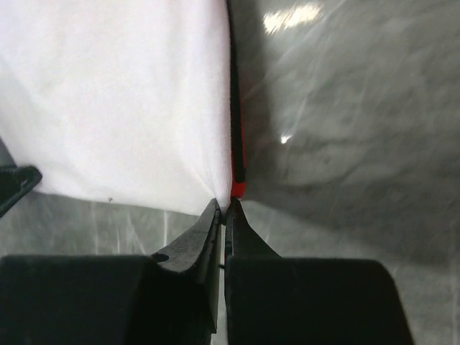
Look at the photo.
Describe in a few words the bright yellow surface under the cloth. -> The surface is grey, not yellow.
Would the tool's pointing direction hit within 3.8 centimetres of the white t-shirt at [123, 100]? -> No
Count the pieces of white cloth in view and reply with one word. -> One
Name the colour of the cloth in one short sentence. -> The cloth is white.
